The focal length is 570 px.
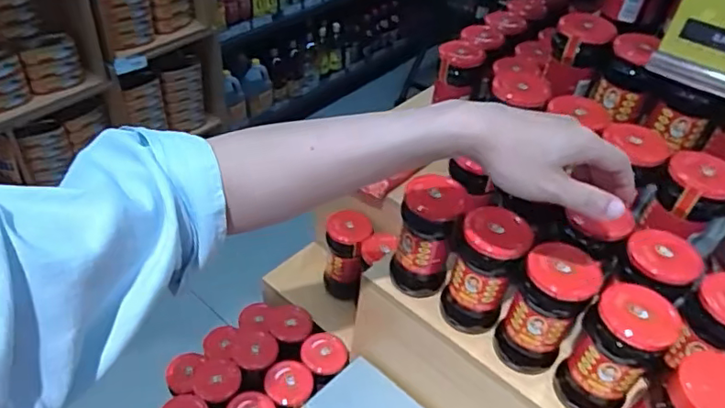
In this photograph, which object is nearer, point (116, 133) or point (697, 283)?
point (116, 133)

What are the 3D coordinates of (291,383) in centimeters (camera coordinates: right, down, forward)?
(-9.8, 24.4, 76.5)

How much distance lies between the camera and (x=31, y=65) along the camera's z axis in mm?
1519

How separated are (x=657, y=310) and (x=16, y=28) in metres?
1.69

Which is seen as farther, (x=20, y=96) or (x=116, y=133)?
(x=20, y=96)

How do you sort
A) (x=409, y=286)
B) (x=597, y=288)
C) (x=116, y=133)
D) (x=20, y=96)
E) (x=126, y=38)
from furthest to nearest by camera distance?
1. (x=126, y=38)
2. (x=20, y=96)
3. (x=409, y=286)
4. (x=597, y=288)
5. (x=116, y=133)

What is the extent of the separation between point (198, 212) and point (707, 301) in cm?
45.3

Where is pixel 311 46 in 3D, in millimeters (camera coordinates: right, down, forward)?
(-257, -774, 2822)

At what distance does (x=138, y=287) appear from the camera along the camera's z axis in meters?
0.35

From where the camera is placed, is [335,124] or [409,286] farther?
[409,286]

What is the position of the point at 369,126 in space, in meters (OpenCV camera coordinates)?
(0.005, -0.057, 0.420)

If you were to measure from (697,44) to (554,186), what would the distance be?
0.32 metres

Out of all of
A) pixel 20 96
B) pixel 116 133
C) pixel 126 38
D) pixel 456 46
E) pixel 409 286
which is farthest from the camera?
pixel 126 38

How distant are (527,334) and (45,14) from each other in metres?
1.57

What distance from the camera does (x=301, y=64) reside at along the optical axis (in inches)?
109.54

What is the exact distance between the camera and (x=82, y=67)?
1.65 m

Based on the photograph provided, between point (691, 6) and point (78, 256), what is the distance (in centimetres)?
61.2

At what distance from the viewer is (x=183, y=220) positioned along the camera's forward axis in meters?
0.40

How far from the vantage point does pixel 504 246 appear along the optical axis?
55.3cm

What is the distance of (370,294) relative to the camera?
701 mm

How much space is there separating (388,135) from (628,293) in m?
0.28

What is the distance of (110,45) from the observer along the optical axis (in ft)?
5.46

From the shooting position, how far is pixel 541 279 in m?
0.54
